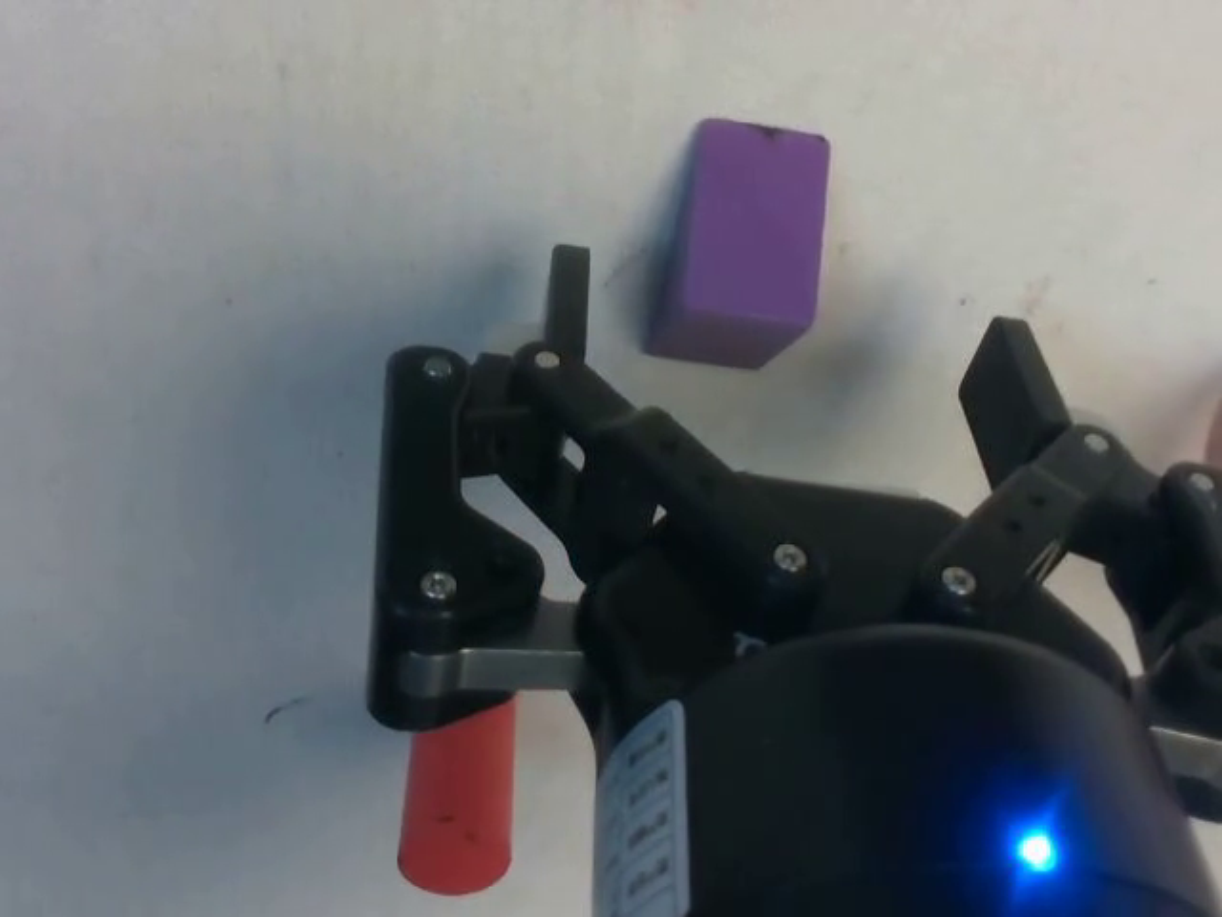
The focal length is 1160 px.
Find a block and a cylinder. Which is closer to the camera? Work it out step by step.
Block: pixel (743, 237), depth ~ 24.0 cm
Cylinder: pixel (463, 805), depth ~ 29.2 cm
Comparison: 24.0 < 29.2
Answer: block
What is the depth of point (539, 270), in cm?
26.3
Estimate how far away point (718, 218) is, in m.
0.24
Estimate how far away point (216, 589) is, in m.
0.31
